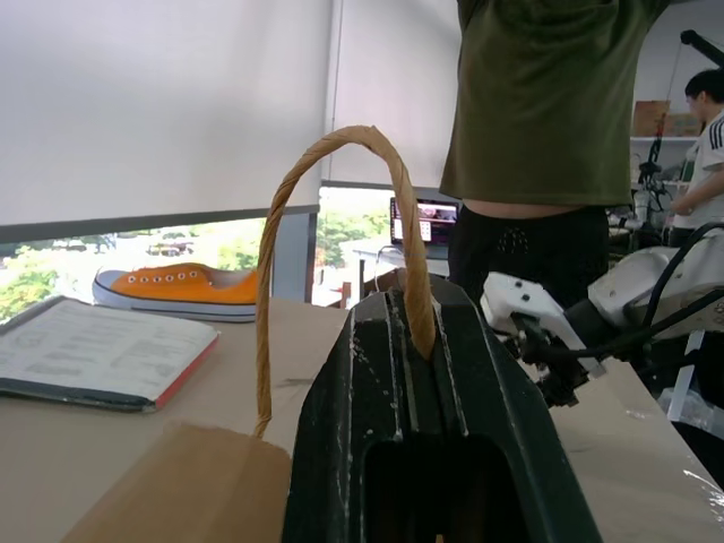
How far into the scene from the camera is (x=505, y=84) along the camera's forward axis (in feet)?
3.000

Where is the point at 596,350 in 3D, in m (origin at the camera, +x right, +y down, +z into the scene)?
(0.164, 0.057, 0.315)

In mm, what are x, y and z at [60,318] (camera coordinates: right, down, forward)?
(-358, 56, 517)

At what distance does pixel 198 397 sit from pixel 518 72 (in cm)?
84.9

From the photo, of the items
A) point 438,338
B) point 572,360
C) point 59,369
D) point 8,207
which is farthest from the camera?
point 8,207

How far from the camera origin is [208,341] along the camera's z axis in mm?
514

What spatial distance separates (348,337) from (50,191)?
0.863 meters

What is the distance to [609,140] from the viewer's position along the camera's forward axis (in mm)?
914

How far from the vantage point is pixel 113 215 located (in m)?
0.860

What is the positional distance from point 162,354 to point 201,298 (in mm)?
193

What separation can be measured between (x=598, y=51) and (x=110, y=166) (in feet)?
3.208

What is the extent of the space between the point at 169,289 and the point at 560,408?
1.790 ft

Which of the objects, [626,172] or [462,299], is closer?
[462,299]

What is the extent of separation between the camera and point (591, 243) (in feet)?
2.991

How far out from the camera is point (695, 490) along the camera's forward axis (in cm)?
35.5

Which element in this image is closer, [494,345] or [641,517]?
[494,345]

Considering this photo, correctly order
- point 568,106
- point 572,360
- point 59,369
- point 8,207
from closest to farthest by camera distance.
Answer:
point 572,360 → point 59,369 → point 8,207 → point 568,106

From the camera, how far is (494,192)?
0.926 m

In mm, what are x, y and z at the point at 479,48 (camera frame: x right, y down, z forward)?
(235, -461, 920)

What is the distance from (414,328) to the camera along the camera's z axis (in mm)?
69

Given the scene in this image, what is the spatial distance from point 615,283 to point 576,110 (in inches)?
27.12

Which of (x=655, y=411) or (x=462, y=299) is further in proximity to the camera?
(x=655, y=411)

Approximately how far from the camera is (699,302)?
296 mm
